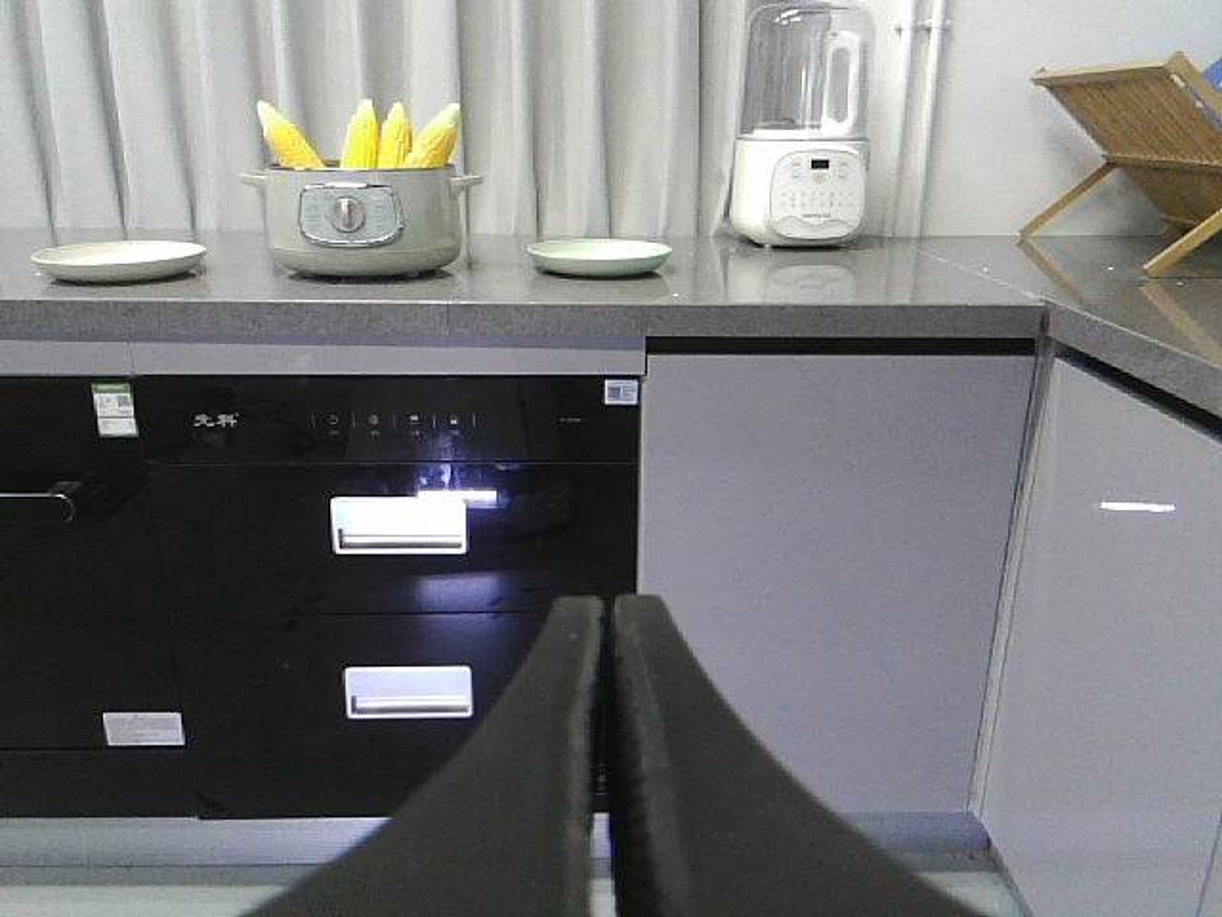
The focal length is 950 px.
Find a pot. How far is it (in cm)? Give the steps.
Position in the image: (337, 220)
Endpoints: (266, 222), (461, 220)
Apparent size = √((461 − 266)² + (222 − 220)²) = 195 px
True size ≈ 24.3 cm
Distance from the camera = focal length × true size / apparent size = 950 × 24.3 / 195 = 118.4 cm
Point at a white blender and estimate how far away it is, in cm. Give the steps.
Position in the image: (799, 148)
Endpoints: (742, 119), (866, 125)
Apparent size = √((866 − 742)² + (125 − 119)²) = 124 px
True size ≈ 19.6 cm
Distance from the camera = focal length × true size / apparent size = 950 × 19.6 / 124 = 150.2 cm
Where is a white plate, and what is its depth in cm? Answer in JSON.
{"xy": [134, 258], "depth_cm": 122.9}
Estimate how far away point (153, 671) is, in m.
1.21
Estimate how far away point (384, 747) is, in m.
1.27
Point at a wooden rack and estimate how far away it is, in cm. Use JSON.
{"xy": [1152, 113], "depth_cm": 129.5}
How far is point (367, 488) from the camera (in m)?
1.15
